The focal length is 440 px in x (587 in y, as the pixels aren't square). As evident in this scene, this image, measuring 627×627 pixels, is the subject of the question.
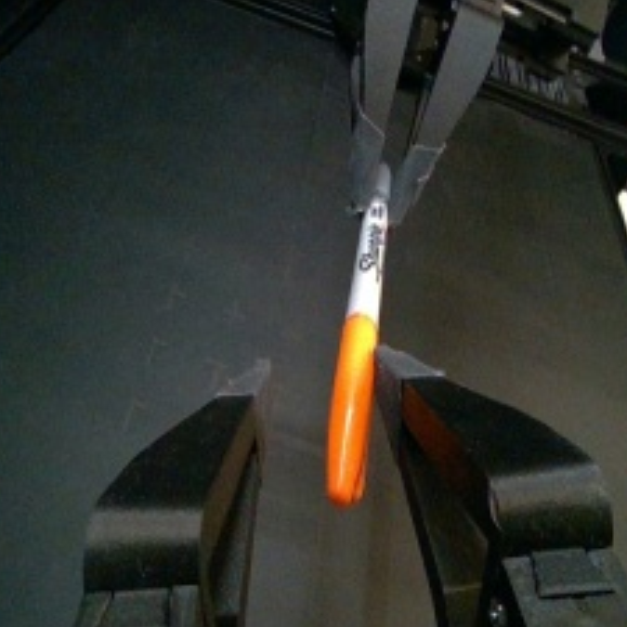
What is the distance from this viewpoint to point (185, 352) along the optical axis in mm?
351

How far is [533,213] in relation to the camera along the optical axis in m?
0.531

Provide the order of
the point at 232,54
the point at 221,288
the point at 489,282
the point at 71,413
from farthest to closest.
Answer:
the point at 232,54
the point at 489,282
the point at 221,288
the point at 71,413

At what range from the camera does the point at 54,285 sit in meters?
0.356

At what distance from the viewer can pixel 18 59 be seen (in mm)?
479

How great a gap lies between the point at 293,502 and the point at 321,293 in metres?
0.149

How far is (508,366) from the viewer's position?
411mm

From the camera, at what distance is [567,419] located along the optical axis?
1.298 ft

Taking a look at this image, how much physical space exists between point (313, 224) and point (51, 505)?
0.940 ft

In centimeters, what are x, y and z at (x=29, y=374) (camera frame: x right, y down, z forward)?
(-20.9, 3.4, 31.7)

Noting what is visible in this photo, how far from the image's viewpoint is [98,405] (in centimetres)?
31.7

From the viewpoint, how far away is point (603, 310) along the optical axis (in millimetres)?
474

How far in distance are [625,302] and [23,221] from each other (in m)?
0.620

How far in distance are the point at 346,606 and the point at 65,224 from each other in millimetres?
334

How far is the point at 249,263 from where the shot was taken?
40.6 cm

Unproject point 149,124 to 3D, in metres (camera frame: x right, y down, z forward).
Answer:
(-0.179, -0.155, 0.470)

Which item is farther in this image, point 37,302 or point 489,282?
point 489,282

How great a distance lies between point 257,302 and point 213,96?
238 mm

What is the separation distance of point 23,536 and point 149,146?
0.981 feet

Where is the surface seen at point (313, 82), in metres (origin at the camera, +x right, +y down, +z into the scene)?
(0.000, -0.229, 0.571)

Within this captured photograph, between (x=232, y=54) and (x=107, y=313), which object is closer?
(x=107, y=313)

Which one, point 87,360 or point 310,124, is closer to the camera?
point 87,360

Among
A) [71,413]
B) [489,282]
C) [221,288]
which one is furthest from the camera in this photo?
[489,282]
